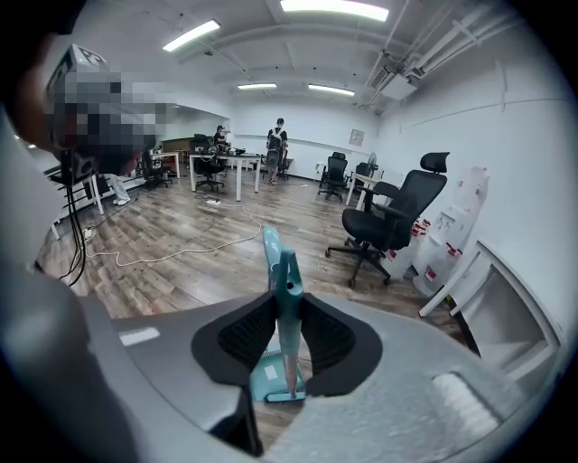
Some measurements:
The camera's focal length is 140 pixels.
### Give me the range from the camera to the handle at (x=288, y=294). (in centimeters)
Roughly 9 cm.

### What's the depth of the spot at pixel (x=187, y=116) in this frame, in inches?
164 in, roughly.

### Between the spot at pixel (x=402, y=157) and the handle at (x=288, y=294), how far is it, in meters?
It's about 3.52 m.

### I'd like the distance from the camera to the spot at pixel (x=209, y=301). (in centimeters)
73 cm or so.

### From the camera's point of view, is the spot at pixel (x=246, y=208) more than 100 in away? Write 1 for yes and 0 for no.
0

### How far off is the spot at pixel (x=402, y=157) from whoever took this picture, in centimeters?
About 220 cm.

